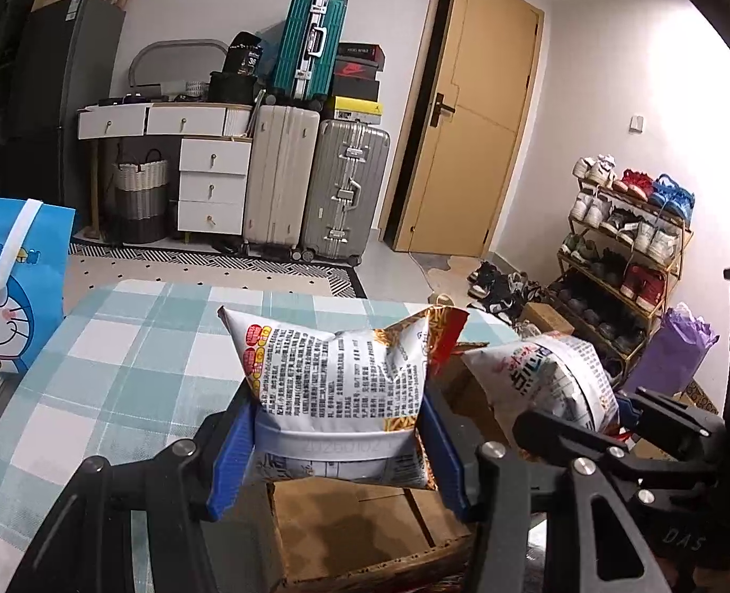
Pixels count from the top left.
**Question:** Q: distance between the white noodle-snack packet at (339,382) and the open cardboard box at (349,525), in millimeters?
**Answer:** 217 millimeters

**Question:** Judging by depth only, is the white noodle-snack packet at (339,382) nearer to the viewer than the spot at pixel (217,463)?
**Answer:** No

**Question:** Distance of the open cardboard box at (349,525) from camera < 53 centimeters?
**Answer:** Yes

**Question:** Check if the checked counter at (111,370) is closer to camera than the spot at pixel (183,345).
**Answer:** Yes

